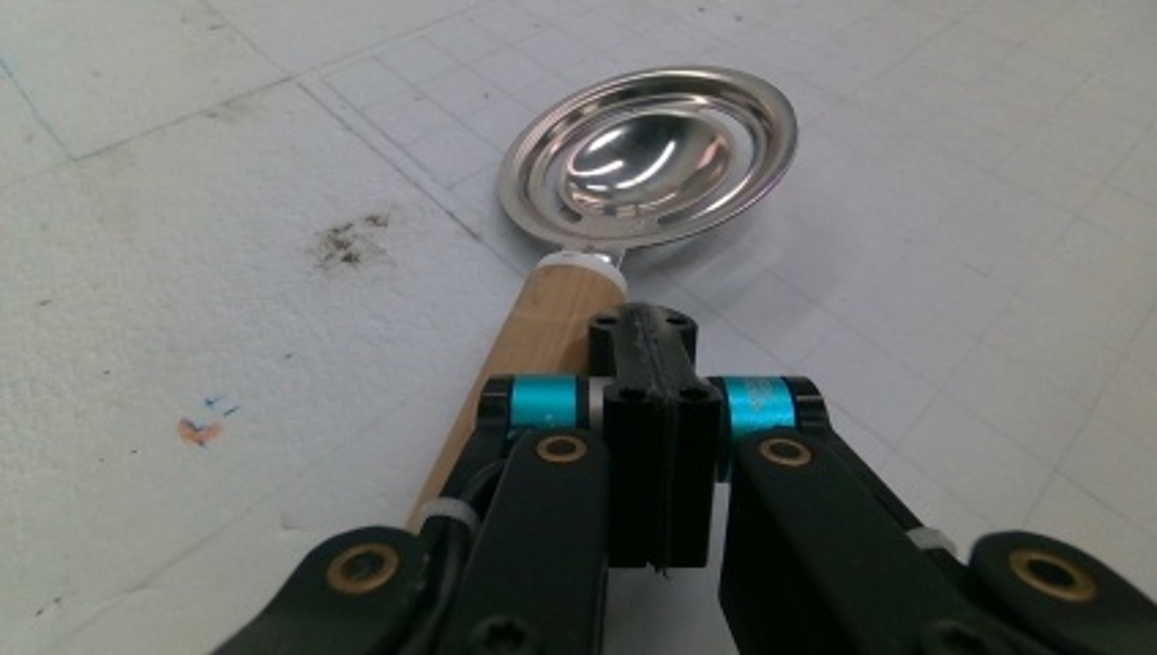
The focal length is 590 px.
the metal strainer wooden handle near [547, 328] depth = 11.2cm
